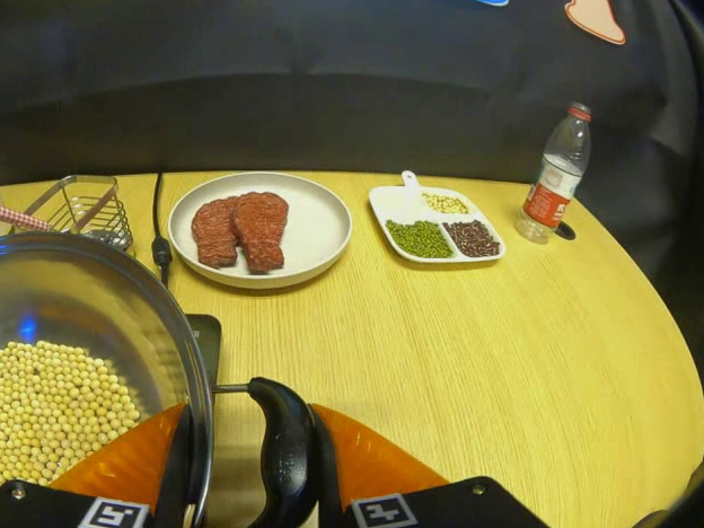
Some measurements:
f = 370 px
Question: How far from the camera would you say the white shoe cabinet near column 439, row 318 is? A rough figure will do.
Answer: Not in view

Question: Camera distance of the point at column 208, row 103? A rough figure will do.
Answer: 424 millimeters

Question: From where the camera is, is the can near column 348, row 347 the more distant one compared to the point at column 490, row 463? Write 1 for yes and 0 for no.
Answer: Not in the image

